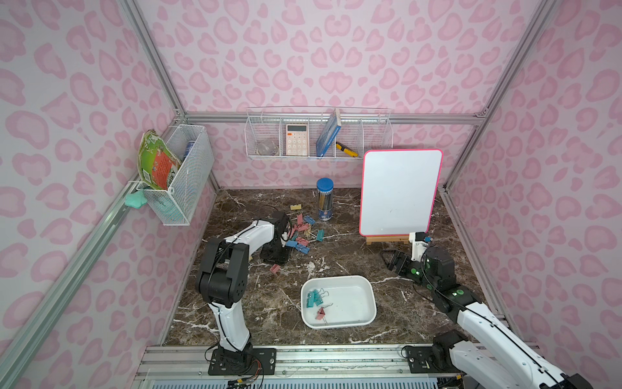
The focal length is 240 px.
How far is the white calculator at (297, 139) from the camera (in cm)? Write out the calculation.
Edges: (297, 123), (297, 155)
Actual size ≈ 12.9 cm
Apparent size = 155 - 123 = 32 px
Depth = focal length * actual size / apparent size = 240 * 12.9 / 32 = 96.8 cm
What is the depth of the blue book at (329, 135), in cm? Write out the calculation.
Edges: (317, 158), (341, 112)
Actual size ≈ 19.7 cm
Apparent size = sqrt((341 - 317)^2 + (158 - 112)^2) = 52 px
Depth = focal length * actual size / apparent size = 240 * 19.7 / 52 = 90.9 cm
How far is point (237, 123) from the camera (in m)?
1.010
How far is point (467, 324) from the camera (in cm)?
54.3
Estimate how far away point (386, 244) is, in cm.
101.7
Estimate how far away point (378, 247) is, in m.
1.010
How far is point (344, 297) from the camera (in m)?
0.879
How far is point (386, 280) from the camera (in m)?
0.918
